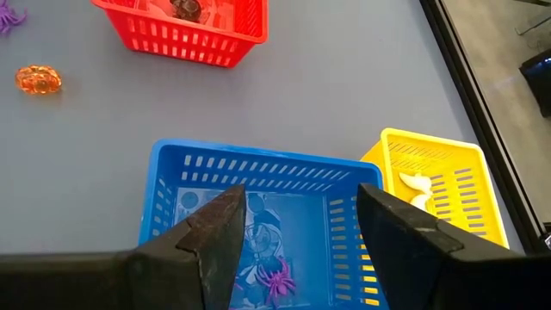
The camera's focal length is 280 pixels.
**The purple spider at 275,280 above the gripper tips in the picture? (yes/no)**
No

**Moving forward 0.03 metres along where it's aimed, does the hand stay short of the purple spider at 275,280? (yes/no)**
Yes

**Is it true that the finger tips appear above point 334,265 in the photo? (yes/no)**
Yes

